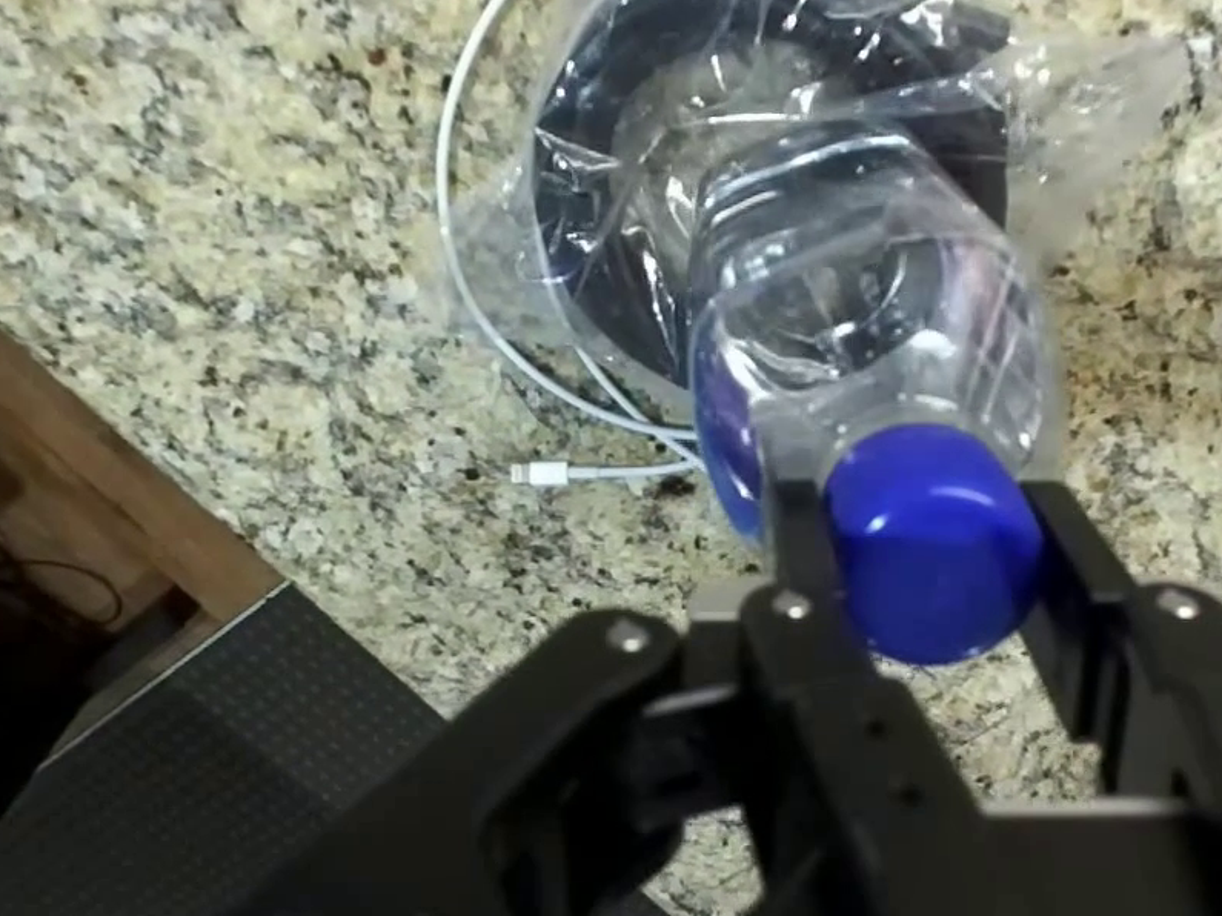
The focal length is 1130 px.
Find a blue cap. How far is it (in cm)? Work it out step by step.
Location: (938, 538)
Edge pixels: (917, 424), (960, 658)
Size in pixels = √((960 - 917)² + (658 - 424)²) = 238 px
Real size ≈ 3.5 cm
Depth = focal length · real size / size in pixels = 1130 · 3.5 / 238 = 16.6 cm
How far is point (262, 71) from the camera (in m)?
0.305
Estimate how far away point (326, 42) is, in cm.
30.2
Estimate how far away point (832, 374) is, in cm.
19.3
